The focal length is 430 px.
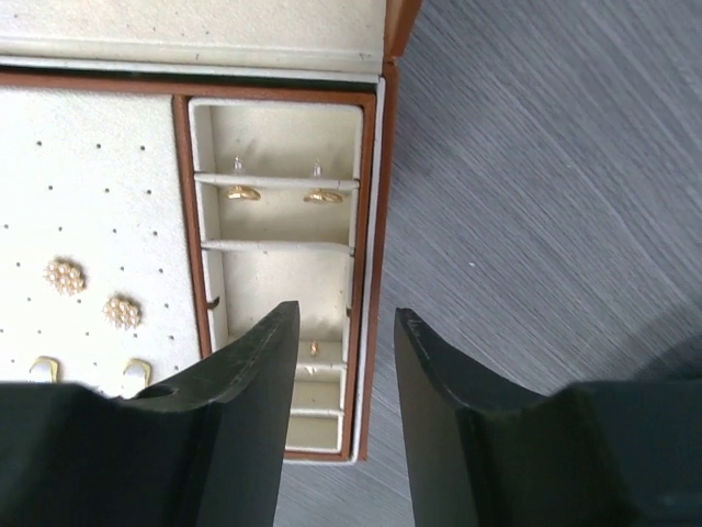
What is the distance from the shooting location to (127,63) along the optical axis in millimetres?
126

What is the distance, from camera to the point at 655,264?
0.724ft

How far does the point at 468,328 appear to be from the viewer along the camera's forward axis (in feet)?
0.78

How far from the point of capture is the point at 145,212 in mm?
145

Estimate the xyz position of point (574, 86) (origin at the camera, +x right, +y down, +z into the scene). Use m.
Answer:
(0.096, -0.077, 0.185)

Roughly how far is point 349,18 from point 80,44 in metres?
0.08

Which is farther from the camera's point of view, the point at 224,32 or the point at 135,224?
the point at 135,224

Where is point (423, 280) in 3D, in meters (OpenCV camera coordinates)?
(0.037, 0.009, 0.225)

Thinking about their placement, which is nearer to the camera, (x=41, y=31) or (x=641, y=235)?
(x=41, y=31)

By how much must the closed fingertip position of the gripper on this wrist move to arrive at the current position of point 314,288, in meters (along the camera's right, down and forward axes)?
(-0.013, -0.008, 0.022)

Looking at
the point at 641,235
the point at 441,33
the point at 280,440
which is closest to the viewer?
the point at 280,440

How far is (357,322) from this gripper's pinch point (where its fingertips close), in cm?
1.6

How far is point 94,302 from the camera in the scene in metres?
0.16

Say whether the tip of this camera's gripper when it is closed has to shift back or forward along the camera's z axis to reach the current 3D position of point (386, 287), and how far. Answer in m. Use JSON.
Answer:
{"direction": "forward", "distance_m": 0.078}

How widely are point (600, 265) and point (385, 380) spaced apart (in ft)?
0.44

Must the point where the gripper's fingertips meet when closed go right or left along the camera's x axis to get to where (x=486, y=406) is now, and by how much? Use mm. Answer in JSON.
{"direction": "right", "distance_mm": 23}

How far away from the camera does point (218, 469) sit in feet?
0.20

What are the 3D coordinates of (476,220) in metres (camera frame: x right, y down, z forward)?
(0.061, -0.021, 0.211)

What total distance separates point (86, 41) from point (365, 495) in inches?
11.81

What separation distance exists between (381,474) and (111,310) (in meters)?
0.21

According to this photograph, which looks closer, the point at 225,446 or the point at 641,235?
the point at 225,446

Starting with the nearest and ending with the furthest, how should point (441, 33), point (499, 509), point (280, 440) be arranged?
1. point (499, 509)
2. point (280, 440)
3. point (441, 33)

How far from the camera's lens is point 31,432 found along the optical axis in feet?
0.10

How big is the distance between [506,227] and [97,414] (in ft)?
0.67

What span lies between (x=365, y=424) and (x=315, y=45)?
0.15 m

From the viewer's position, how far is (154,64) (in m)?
0.13

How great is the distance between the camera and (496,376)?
0.09 meters
